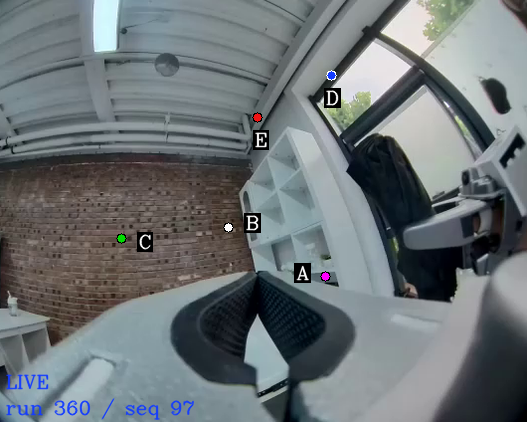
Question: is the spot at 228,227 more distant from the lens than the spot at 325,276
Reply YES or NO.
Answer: YES

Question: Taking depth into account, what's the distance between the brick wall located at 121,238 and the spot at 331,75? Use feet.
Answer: 8.7 ft

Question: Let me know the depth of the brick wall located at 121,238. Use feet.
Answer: 3.5 ft

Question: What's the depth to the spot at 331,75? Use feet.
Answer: 3.8 ft

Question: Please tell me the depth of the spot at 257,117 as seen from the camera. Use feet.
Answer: 5.5 ft

